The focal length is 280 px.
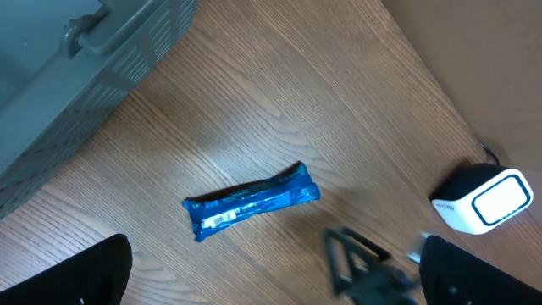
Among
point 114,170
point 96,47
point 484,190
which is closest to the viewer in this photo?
point 96,47

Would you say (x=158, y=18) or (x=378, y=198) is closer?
(x=158, y=18)

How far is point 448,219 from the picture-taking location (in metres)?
0.511

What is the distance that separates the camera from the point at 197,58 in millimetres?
381

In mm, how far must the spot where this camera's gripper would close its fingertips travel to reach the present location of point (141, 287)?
44

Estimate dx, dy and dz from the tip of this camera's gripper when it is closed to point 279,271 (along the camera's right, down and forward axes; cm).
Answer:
(1.3, 15.9, 35.2)

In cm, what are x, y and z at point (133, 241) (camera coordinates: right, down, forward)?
(-19.5, 12.3, 38.2)

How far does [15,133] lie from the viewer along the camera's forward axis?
0.154m

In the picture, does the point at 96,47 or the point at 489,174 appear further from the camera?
the point at 489,174

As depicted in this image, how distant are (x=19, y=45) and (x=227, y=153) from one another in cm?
28.0

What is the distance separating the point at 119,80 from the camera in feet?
0.794

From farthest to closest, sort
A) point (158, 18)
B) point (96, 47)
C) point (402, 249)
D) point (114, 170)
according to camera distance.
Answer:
1. point (402, 249)
2. point (114, 170)
3. point (158, 18)
4. point (96, 47)

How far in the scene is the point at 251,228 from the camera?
426 millimetres

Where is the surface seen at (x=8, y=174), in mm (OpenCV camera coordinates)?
(-164, 13, 170)

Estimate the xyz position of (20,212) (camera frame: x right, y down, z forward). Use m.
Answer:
(-0.316, 0.074, 0.342)

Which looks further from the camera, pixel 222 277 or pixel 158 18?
pixel 222 277

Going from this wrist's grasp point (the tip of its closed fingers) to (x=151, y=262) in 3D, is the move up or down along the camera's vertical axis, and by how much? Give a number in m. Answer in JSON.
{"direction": "down", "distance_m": 0.121}

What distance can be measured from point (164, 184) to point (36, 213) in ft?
0.518

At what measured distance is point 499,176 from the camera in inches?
17.61

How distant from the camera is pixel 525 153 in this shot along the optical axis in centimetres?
47.9

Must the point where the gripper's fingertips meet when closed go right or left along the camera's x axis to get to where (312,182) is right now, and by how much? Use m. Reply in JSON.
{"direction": "right", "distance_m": 0.061}

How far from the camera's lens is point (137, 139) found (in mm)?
370

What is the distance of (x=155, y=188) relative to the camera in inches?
15.06

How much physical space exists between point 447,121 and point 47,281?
1.953 ft

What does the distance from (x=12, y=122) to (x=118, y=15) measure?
8.4 centimetres

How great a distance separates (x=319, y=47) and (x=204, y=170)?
0.259 meters

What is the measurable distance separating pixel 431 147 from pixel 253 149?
1.104ft
